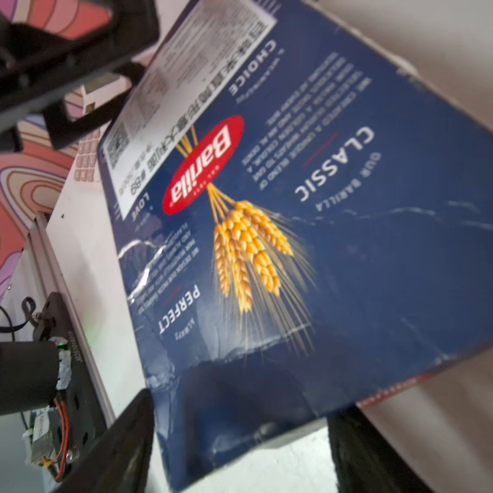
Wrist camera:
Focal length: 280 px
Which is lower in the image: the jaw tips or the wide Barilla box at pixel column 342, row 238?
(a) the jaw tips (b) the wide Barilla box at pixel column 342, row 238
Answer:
a
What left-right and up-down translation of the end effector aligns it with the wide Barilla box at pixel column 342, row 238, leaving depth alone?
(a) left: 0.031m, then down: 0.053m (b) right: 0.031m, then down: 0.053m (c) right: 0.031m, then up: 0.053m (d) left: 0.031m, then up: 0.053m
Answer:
c
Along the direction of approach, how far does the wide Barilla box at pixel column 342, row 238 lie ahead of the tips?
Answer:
0.013m
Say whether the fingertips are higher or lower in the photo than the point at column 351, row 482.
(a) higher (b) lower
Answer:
a
